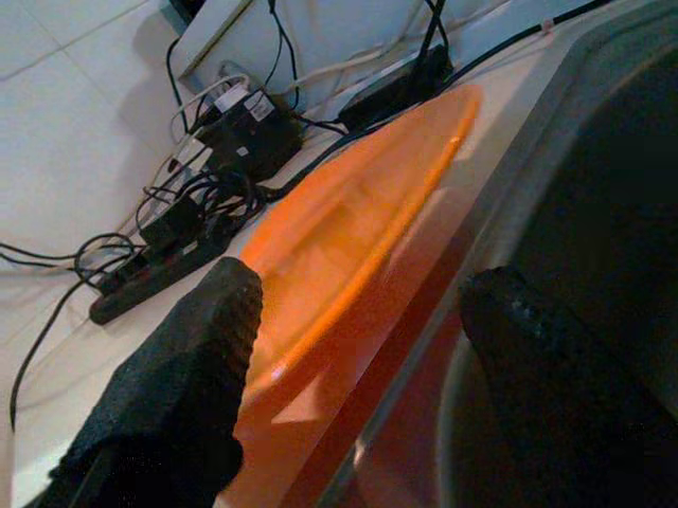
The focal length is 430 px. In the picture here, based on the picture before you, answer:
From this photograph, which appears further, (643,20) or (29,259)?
(29,259)

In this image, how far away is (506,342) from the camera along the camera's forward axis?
81 millimetres

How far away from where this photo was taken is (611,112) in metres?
0.243

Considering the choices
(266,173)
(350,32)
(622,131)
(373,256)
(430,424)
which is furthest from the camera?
(266,173)

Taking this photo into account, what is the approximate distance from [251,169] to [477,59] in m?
0.342

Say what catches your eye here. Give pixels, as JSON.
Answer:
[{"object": "plate", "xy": [361, 223]}]

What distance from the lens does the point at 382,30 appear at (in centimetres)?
46.1

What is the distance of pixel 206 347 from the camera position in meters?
0.068

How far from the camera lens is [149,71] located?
2.397 feet

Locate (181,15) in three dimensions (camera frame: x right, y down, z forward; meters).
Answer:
(-0.261, -0.394, 0.702)

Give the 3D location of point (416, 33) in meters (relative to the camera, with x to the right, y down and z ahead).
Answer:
(0.082, -0.227, 0.438)

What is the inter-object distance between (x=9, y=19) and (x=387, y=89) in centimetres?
59.5

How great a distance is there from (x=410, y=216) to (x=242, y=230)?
0.412 metres

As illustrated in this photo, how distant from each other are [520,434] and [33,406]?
0.601 m

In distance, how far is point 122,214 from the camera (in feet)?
2.326

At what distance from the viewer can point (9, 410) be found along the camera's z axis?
576 millimetres

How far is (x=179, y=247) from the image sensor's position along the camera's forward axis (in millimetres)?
508

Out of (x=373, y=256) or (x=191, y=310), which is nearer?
(x=191, y=310)
